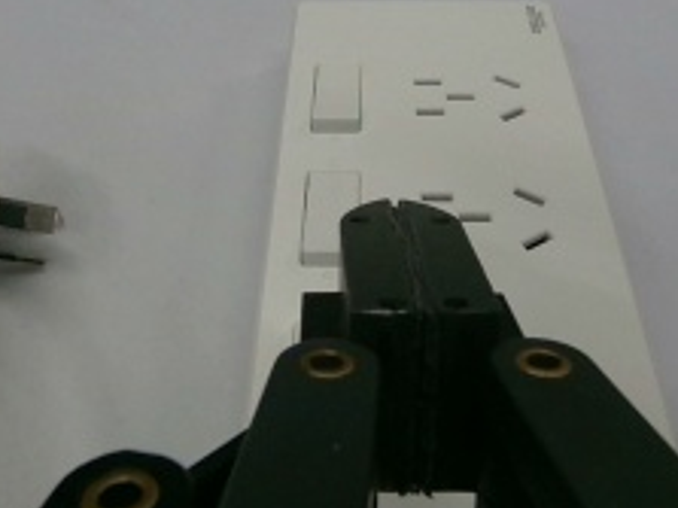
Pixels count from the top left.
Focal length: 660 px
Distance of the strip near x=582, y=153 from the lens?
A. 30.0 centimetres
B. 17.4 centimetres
B
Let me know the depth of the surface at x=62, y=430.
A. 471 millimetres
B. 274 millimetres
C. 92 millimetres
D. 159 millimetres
D
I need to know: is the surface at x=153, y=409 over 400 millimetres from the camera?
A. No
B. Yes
A
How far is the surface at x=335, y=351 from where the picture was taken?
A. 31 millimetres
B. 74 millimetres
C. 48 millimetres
B
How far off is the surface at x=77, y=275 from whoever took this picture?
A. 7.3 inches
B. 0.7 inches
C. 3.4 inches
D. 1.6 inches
A
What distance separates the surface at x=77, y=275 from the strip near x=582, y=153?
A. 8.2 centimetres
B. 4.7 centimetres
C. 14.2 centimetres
C
